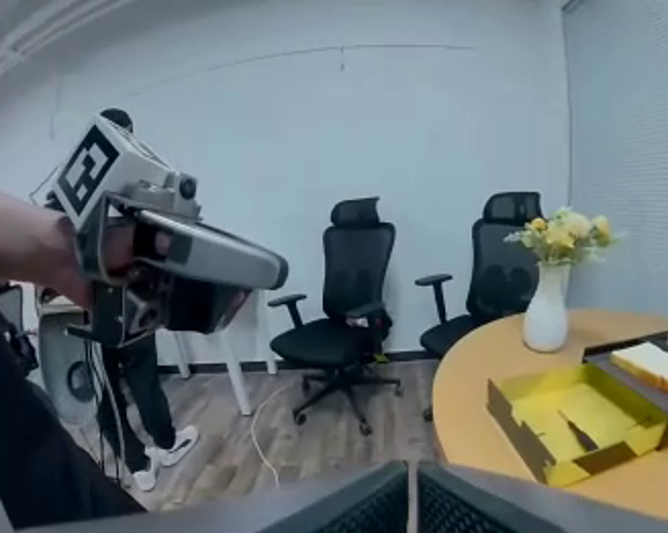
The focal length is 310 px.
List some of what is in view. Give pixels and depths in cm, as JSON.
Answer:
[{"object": "box", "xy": [575, 413], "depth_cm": 35.0}]

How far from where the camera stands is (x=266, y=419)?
165.5 cm

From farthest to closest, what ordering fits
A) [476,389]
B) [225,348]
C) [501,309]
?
[225,348] → [501,309] → [476,389]

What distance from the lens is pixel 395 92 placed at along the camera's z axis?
1.813m

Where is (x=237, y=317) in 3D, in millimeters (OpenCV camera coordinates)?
(-681, 343, 2194)

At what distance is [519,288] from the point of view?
1.399 m

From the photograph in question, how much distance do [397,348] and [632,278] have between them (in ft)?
4.874

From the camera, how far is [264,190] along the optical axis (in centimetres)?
204.0

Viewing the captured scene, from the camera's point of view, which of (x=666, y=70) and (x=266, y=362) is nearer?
(x=666, y=70)

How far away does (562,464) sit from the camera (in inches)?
9.30

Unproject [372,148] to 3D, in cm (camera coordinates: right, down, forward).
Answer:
(21.5, -73.3, 188.1)

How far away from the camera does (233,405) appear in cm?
184.8

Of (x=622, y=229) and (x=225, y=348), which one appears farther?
(x=225, y=348)

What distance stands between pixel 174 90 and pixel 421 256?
6.743 feet

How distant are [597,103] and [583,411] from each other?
1.650 m

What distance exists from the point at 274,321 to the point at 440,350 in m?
1.229

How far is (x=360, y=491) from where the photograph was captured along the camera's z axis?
73 mm

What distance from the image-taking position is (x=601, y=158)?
1175 millimetres
